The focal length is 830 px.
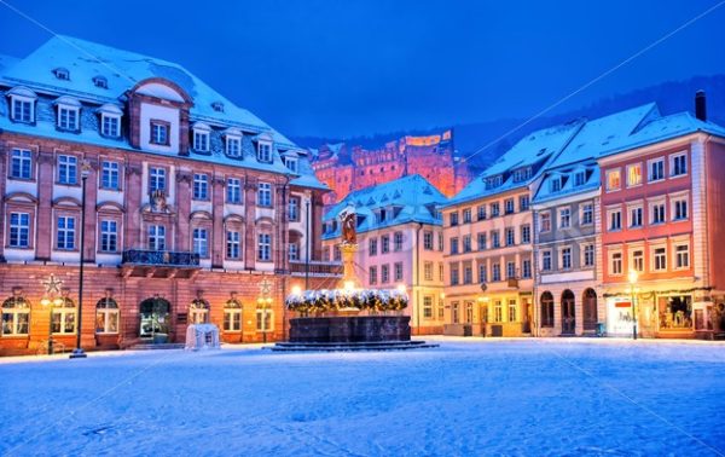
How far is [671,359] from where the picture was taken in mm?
23203

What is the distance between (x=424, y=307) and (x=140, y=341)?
32.7 meters

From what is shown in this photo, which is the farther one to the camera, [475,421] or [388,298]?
[388,298]

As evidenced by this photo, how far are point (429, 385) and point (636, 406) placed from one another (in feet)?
16.9

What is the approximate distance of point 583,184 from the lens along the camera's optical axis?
58.3 m

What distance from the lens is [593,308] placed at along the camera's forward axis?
57.0 m

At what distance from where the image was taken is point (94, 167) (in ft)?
152

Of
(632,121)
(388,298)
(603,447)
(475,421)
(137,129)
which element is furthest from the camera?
(632,121)

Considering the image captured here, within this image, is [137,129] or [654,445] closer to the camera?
[654,445]

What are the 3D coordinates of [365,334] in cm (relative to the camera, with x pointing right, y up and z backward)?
(12, -428, -3375)

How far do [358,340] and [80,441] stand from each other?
2442 cm

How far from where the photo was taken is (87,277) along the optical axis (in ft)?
149

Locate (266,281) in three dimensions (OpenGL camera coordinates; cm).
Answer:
(-617, -338, -5353)

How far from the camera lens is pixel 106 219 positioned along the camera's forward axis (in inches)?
1843

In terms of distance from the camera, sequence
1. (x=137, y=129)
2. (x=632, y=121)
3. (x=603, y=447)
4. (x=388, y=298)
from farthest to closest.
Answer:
(x=632, y=121), (x=137, y=129), (x=388, y=298), (x=603, y=447)

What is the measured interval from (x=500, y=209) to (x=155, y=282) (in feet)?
96.7

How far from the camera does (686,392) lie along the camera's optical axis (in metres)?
13.2

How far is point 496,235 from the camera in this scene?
66.5m

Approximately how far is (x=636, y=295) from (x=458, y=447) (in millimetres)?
47003

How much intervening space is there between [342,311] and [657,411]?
1147 inches

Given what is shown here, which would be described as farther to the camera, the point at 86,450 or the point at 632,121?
the point at 632,121

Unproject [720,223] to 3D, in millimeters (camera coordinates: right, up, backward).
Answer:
(21358, 324, -49656)

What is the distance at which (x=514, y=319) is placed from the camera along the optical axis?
64250 mm
